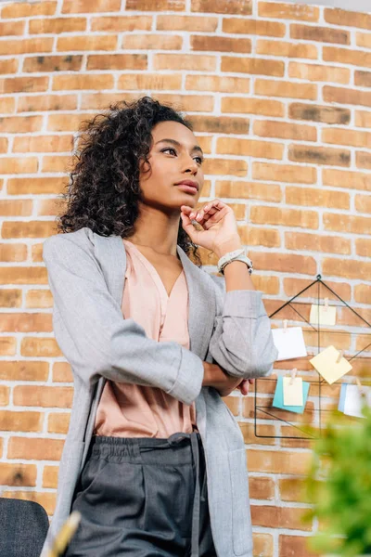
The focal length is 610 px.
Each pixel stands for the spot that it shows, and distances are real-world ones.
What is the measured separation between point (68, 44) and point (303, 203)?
43.0 inches

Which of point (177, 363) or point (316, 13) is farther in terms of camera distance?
point (316, 13)

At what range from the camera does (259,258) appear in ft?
6.97

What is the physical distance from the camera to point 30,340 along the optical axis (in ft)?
6.93

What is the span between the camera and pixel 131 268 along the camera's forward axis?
4.91 ft

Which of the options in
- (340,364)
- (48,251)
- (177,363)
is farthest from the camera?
(340,364)

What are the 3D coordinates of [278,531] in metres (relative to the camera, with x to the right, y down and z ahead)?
(0.29, 0.80, 1.93)

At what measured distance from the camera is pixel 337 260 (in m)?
2.16

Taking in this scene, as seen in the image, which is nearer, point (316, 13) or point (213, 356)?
point (213, 356)

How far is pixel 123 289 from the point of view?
143 cm

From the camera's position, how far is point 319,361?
2.06 m

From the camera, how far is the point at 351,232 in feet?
7.18

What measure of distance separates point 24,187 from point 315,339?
3.88 feet

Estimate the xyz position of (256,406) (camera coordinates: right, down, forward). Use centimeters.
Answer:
(23, 42, 202)

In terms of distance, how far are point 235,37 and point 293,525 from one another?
5.68 ft

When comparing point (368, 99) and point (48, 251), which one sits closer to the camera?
point (48, 251)

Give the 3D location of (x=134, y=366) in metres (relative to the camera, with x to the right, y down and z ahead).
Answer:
(-0.10, 0.17, 1.21)

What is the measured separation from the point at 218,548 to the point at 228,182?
4.21ft

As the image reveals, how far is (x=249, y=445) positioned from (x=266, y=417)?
0.35 ft

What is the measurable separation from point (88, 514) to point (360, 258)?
1.37 metres

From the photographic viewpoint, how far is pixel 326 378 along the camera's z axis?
2.04m

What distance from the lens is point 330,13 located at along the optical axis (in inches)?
92.0

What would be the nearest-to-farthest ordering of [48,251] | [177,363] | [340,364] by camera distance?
1. [177,363]
2. [48,251]
3. [340,364]
